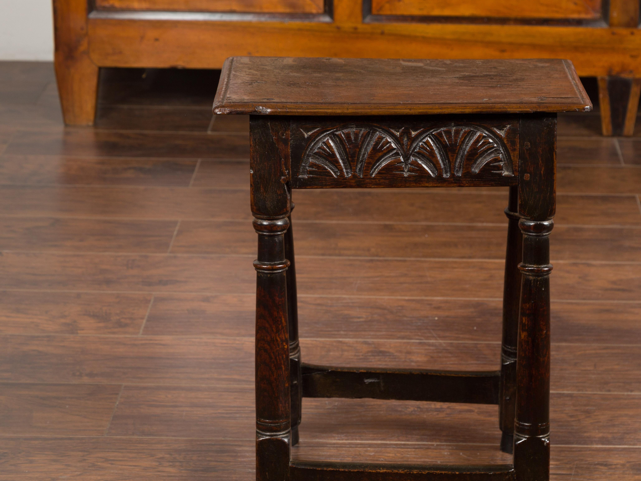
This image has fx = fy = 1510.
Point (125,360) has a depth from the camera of 2.2m.
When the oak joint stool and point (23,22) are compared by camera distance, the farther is point (23,22).
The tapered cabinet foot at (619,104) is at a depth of 3.1m.
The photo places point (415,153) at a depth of 1.6m.
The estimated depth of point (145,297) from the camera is 2.4m.
